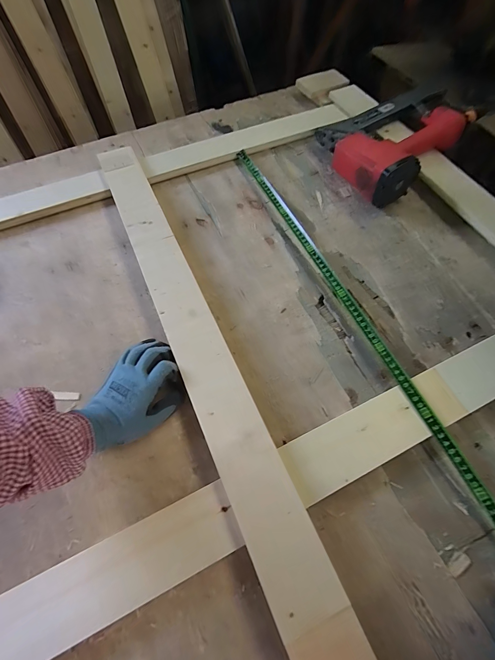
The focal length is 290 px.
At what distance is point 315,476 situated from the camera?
340 millimetres

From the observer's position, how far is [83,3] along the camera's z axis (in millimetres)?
822

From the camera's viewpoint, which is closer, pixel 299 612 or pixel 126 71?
pixel 299 612

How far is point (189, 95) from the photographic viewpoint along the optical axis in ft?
4.355

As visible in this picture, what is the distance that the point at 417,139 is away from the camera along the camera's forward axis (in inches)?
22.17

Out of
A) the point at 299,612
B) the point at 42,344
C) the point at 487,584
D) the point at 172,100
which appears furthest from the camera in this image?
the point at 172,100

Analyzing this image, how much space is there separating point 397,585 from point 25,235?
2.478 feet

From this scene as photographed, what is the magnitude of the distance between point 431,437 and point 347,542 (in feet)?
0.536

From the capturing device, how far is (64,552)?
31.8cm

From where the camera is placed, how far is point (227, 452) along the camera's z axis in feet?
1.105

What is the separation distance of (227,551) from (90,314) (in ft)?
1.235

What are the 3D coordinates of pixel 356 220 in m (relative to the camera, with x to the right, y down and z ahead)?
(0.206, -0.207, 0.542)

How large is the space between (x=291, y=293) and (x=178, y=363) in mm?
216

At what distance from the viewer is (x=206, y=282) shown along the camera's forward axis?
1.592 ft

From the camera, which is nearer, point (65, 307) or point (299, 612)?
point (299, 612)

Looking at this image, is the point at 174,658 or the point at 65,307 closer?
the point at 174,658

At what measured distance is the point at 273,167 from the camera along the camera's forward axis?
2.019ft

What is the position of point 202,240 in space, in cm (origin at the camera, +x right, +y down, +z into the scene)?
(-8.3, -16.4, 52.6)

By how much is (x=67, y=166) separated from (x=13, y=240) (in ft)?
0.725

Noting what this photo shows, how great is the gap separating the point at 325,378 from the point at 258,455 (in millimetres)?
147

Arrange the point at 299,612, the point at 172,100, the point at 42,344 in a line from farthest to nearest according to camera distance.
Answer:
1. the point at 172,100
2. the point at 42,344
3. the point at 299,612

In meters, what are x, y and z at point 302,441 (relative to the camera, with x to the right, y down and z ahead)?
(0.068, 0.139, 0.356)

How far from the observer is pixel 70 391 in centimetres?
40.0
